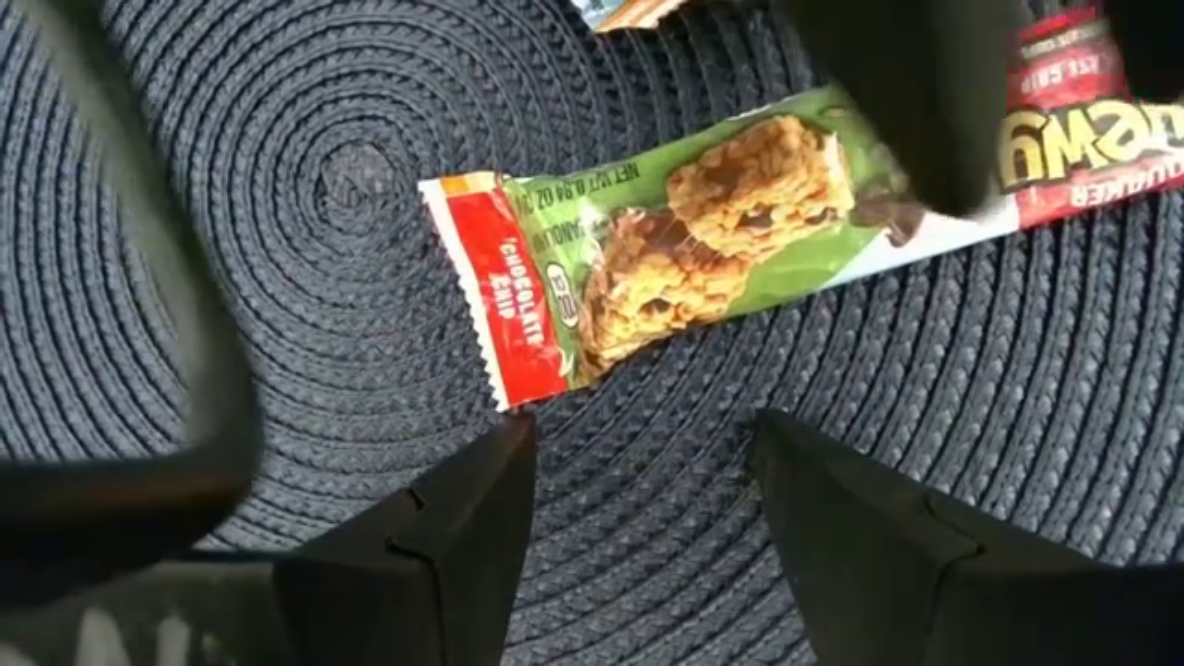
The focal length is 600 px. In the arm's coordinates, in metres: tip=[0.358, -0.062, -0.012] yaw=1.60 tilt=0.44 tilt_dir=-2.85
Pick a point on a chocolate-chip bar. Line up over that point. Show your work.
Chocolate-chip bar: pixel (685, 259)
Spot straight below the gripper: (651, 443)
Error right in the picture ~ 0.007 m
Error up in the picture ~ 0.031 m
Picture right, in the arm's axes = (cos(yaw), sin(yaw)) = (cos(1.60), sin(1.60)) = (-0.029, 1.000)
Picture up, in the arm's axes = (-sin(yaw), cos(yaw)) = (-1.000, -0.029)
Move = error right * picture right + error up * picture up = 0.007 * (-0.029, 1.000) + 0.031 * (-1.000, -0.029) = (-0.031, 0.006) m
Target = tip + move = (0.358, -0.062) + (-0.031, 0.006) = (0.327, -0.056) m
Distance to move = sqrt((-0.031)**2 + 0.006**2) = 0.032 m
Already lined up (within 0.02 m)? 0.032 >= 0.02, so no
